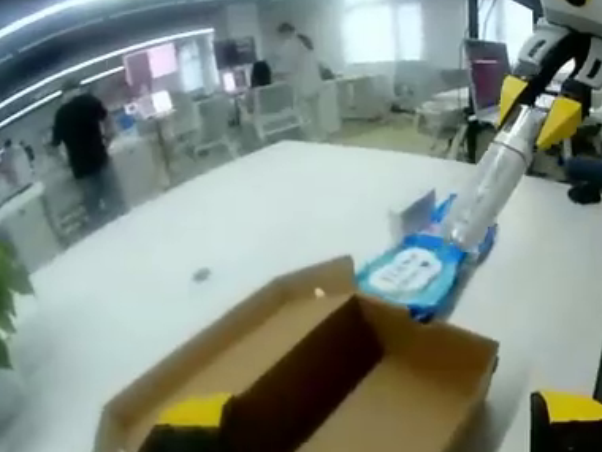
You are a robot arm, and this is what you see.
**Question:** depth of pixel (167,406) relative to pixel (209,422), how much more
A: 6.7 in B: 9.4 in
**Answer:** B

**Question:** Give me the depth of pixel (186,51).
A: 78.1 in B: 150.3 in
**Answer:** B

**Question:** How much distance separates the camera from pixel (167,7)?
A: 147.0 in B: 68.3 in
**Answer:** A

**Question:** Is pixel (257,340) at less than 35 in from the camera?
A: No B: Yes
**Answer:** B

